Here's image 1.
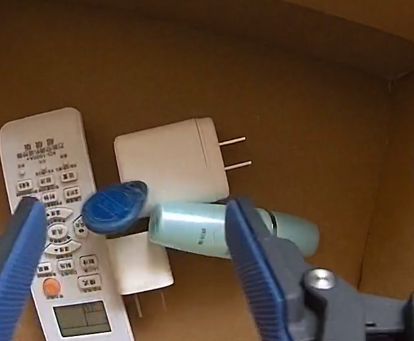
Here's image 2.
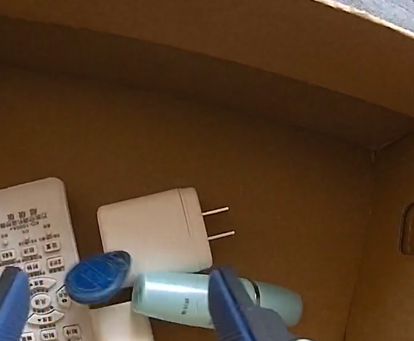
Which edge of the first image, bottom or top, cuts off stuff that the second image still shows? top
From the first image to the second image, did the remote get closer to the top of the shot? no
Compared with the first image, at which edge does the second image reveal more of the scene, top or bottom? top
